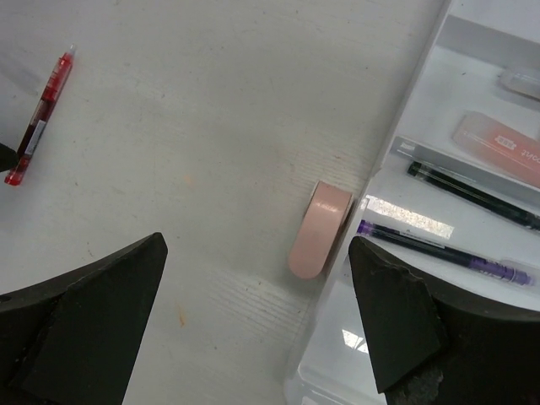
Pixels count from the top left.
How far forward until the jaws are level with the black pen at (x=472, y=194) in cm?
6.1
Give me the side offset to the pink eraser at (x=498, y=143), measured from the fingertips. I need it in cm. Positive means left.
-15.0
Distance, please: fingertips to the purple pen at (x=447, y=250). I need it in cm.
14.0
can u tell if the black pen at (x=472, y=194) is left or right of gripper
right
Along the approach direction, how far must the gripper still advance to reach the pink eraser at (x=498, y=143) in cm?
8.1
